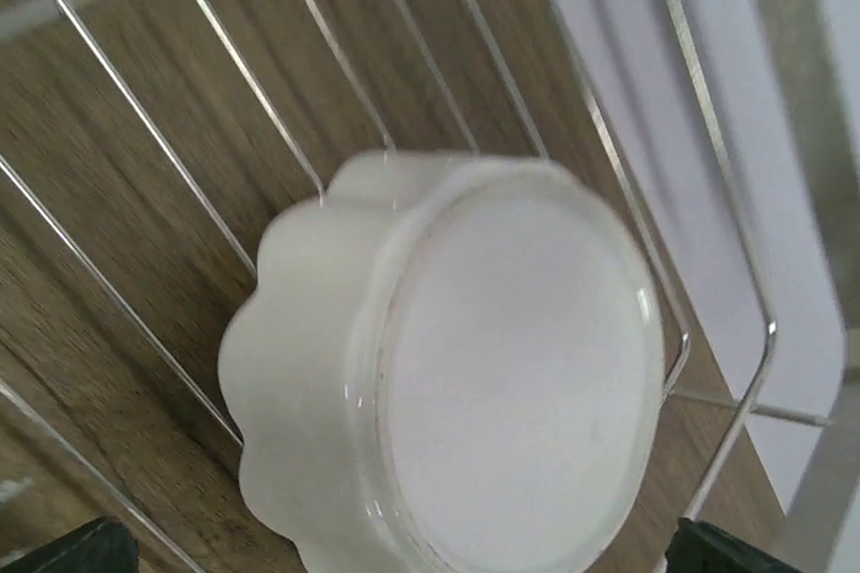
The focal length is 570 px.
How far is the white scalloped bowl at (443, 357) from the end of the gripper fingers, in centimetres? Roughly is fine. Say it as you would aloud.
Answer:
Four centimetres
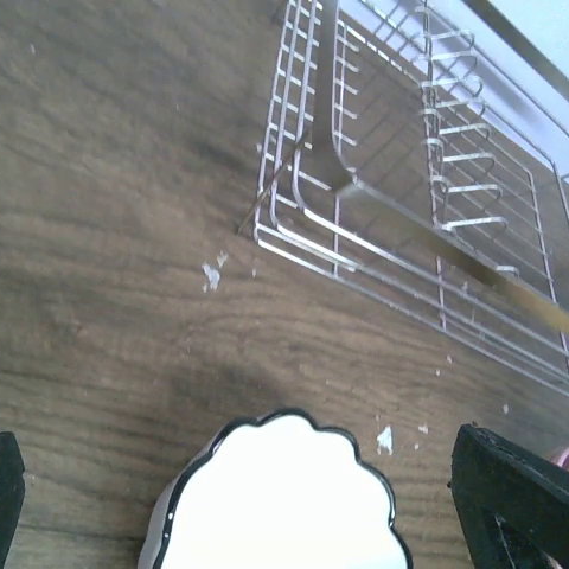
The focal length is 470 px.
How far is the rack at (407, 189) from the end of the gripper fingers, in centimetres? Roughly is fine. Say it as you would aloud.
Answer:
Forty centimetres
